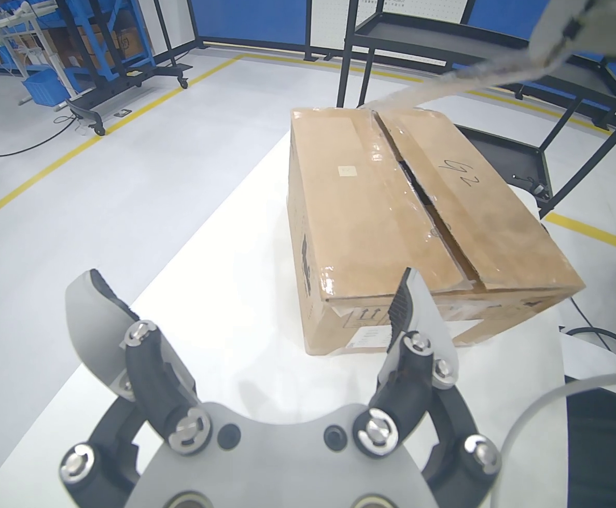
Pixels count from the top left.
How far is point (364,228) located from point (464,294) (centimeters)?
9.3 centimeters
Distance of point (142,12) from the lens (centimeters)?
228.4 centimeters
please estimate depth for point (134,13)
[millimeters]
2161 millimeters
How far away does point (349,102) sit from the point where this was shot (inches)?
83.4 inches
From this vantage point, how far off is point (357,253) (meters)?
0.211 meters
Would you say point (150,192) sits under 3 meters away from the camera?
yes
